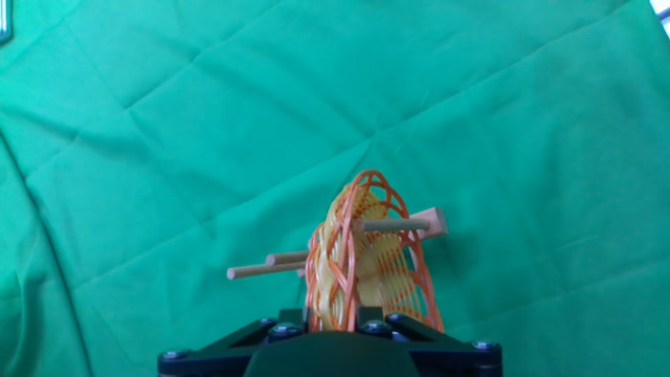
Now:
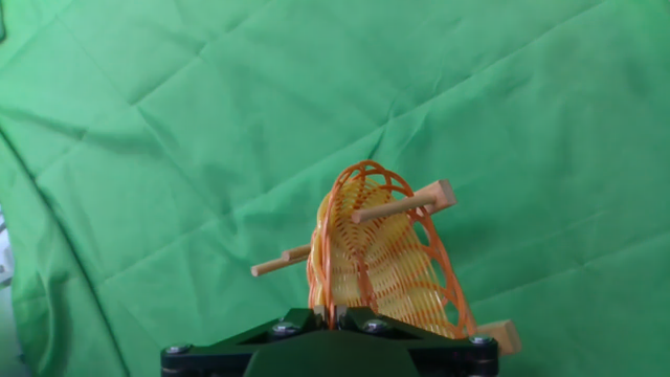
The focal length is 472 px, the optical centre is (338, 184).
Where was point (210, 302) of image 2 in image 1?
[184, 312]
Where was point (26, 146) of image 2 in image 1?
[20, 145]
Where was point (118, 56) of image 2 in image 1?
[116, 60]
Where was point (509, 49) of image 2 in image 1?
[499, 66]
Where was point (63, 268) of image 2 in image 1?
[41, 269]
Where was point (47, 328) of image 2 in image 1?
[19, 329]
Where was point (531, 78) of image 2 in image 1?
[520, 95]
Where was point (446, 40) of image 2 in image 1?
[436, 55]
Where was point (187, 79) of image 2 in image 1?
[181, 84]
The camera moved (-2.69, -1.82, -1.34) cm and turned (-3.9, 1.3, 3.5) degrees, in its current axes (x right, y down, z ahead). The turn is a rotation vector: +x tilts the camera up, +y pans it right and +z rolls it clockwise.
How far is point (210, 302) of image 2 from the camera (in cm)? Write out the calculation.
Same point in image 1: (184, 312)
Lens distortion: small
Without the rotation = (184, 312) rotated by (3.9, -1.3, -3.5) degrees = (182, 288)
Parallax in x = 182 − 210 = -28 px
Pixels from centre = 182 − 338 = -156 px
Depth = (focal length × move right − pixels from centre × move ahead) ÷ parallax = (472 × (-2.69) − (-156) × (-1.34)) ÷ (-28) = (-1269.68 − 209.04) ÷ (-28) = -1478.72 ÷ (-28) = 52.8 cm
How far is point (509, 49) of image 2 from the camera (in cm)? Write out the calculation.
Same point in image 1: (499, 66)
Lens distortion: small
Without the rotation = (499, 66) rotated by (3.9, -1.3, -3.5) degrees = (482, 23)
Parallax in x = 482 − 509 = -27 px
Pixels from centre = 482 − 338 = 144 px
Depth = (focal length × move right − pixels from centre × move ahead) ÷ parallax = (472 × (-2.69) − 144 × (-1.34)) ÷ (-27) = (-1269.68 − (-192.96)) ÷ (-27) = -1076.72 ÷ (-27) = 39.9 cm
